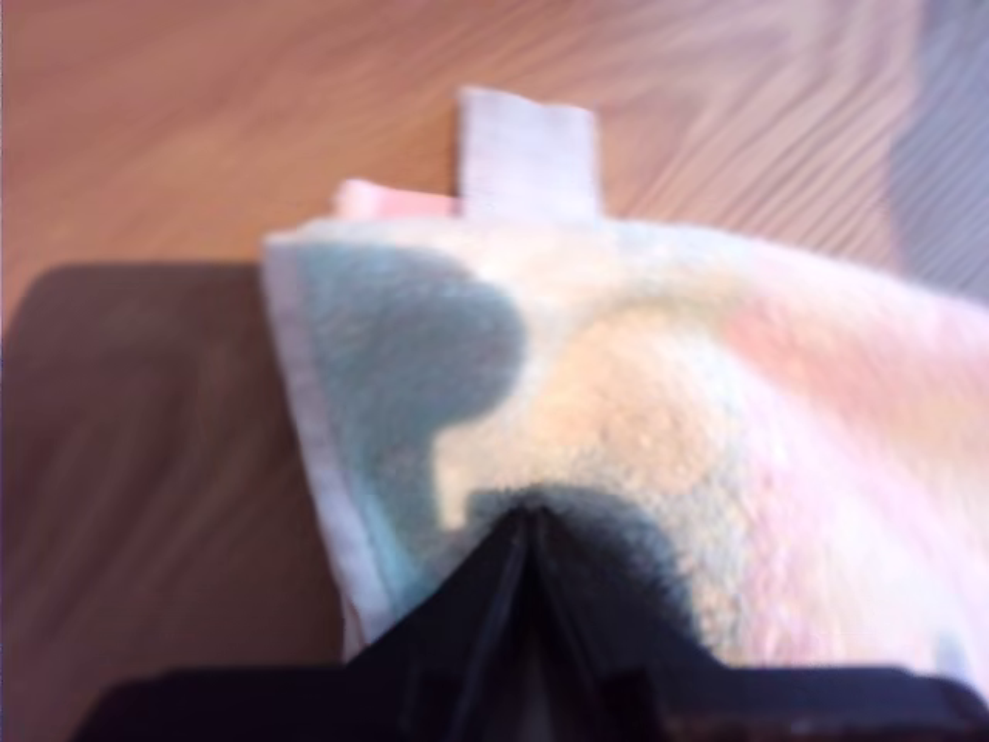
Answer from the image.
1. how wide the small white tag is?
1.2 in
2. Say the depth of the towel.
5.3 in
